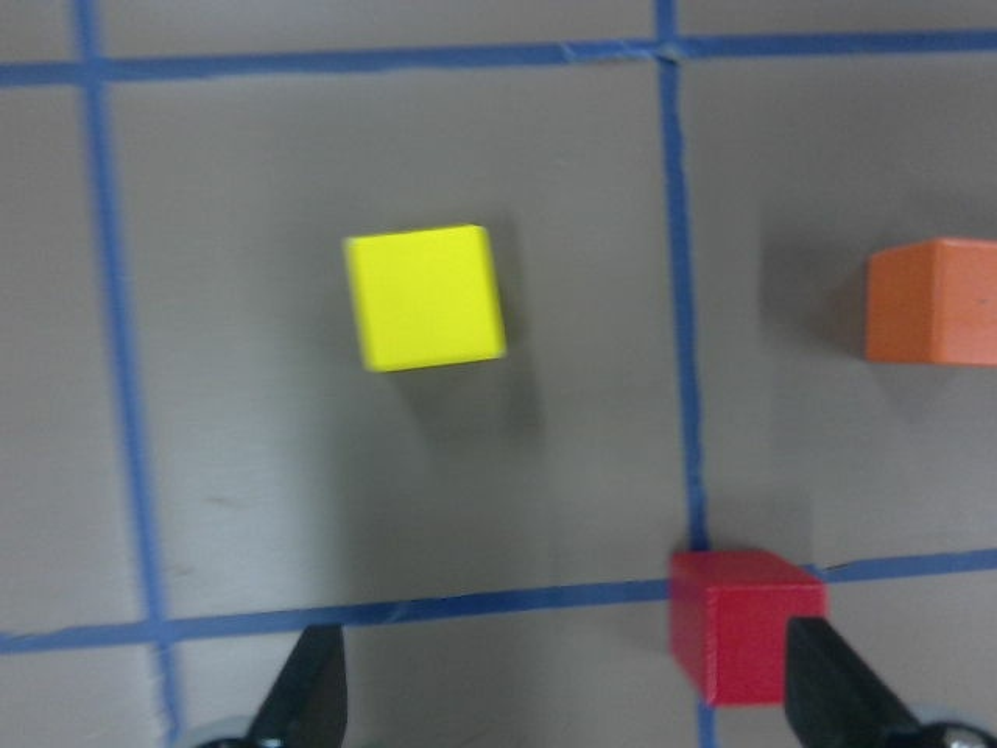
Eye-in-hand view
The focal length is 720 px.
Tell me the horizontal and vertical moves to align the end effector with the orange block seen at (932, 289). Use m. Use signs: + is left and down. (-0.155, -0.077)
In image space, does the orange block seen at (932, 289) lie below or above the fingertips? above
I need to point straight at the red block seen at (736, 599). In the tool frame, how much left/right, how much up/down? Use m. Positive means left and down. (-0.077, 0.042)
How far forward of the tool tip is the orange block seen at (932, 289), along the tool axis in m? 0.134
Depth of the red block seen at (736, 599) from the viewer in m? 0.281
